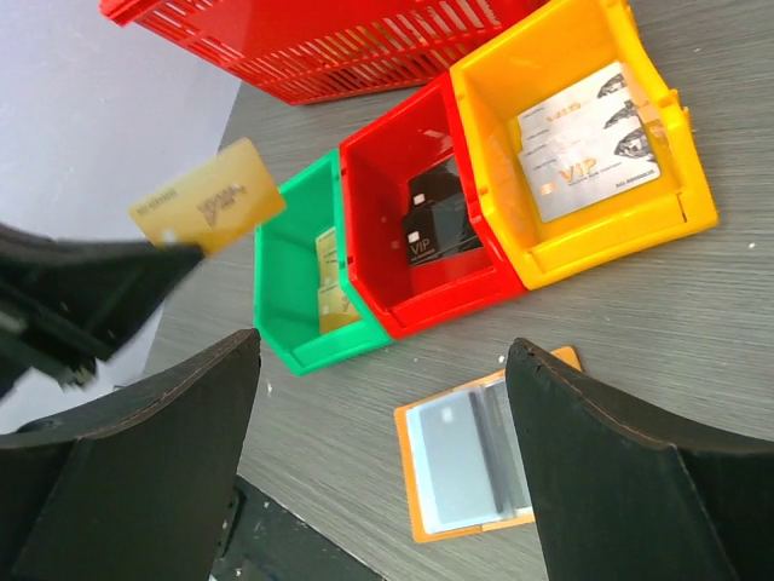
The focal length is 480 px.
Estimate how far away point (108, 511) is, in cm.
7.1
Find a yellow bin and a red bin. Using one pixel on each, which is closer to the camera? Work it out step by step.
Yellow bin: pixel (569, 39), depth ≈ 34.1 cm
Red bin: pixel (417, 136), depth ≈ 41.7 cm
Depths: 34.1 < 41.7
Closer: yellow bin
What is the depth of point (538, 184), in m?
0.37
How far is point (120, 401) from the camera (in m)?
0.09
